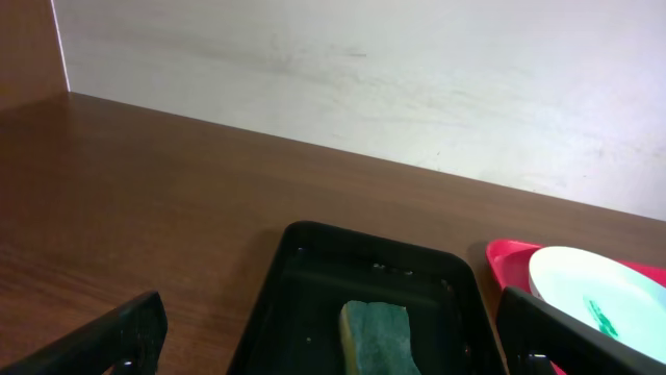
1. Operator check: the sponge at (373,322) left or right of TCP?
right
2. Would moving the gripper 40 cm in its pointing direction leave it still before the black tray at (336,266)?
no
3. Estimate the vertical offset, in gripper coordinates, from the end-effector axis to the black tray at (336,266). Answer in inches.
down: 6 in
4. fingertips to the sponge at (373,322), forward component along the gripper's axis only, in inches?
5 in
